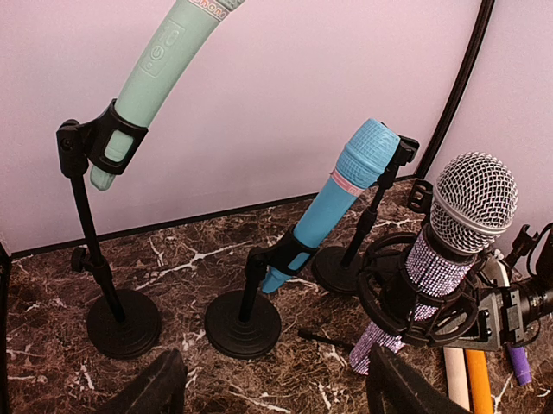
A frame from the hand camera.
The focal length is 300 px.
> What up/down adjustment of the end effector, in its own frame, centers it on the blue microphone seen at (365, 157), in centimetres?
2.6 centimetres up
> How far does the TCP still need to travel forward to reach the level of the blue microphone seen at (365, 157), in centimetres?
18.7 centimetres
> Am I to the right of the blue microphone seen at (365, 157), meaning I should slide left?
no
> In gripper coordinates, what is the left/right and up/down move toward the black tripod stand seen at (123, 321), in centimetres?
20.5 centimetres to the left; 20.2 centimetres down
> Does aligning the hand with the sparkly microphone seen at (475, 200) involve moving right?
yes
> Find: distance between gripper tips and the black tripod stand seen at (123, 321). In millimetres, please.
351 millimetres
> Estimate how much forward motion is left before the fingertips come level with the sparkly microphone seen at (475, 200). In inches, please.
2.2 inches
